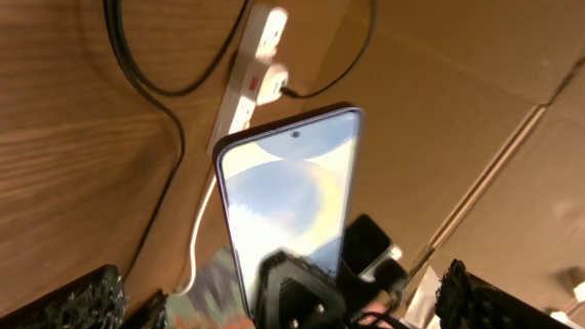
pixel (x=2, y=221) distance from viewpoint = 224 millimetres
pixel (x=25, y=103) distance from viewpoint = 197 millimetres
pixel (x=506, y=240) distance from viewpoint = 749 millimetres
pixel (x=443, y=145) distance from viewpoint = 732 millimetres
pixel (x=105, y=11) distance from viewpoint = 213 millimetres
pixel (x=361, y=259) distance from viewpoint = 265 millimetres
